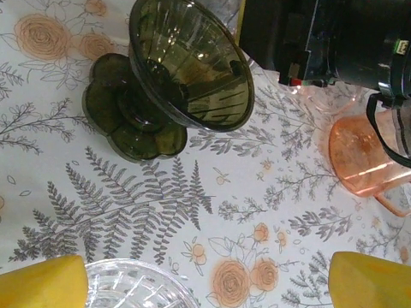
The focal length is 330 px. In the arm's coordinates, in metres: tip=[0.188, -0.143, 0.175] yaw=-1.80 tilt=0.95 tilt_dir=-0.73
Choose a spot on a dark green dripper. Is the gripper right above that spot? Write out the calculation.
Dark green dripper: at (182, 61)
Where the gripper would land: (106, 268)
Gap right in the image: about 0.051 m
Gap up in the image: about 0.146 m
Image right, in the arm's axes = (cos(yaw), sin(yaw)) = (cos(-1.80), sin(-1.80)) = (-0.227, -0.974)
Image up, in the arm's axes = (-sin(yaw), cos(yaw)) = (0.974, -0.227)
Move = gap right * image right + gap up * image up = 0.051 * (-0.227, -0.974) + 0.146 * (0.974, -0.227) = (0.131, -0.083) m
New position = tip + move = (0.188, -0.143) + (0.131, -0.083) = (0.319, -0.226) m
Length of the move = sqrt(0.131^2 + (-0.083)^2) = 0.155 m
Lined up (within 0.02 m)? 0.155 >= 0.02, so no
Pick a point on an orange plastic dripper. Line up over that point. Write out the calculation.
Orange plastic dripper: at (361, 165)
Where the gripper would land: (106, 268)
Gap right in the image: about 0.311 m
Gap up in the image: about 0.111 m
Image right, in the arm's axes = (cos(yaw), sin(yaw)) = (cos(-1.80), sin(-1.80)) = (-0.227, -0.974)
Image up, in the arm's axes = (-sin(yaw), cos(yaw)) = (0.974, -0.227)
Move = gap right * image right + gap up * image up = 0.311 * (-0.227, -0.974) + 0.111 * (0.974, -0.227) = (0.038, -0.328) m
New position = tip + move = (0.188, -0.143) + (0.038, -0.328) = (0.226, -0.471) m
Length of the move = sqrt(0.038^2 + (-0.328)^2) = 0.330 m
Already lined up (within 0.02 m)? 0.330 >= 0.02, so no
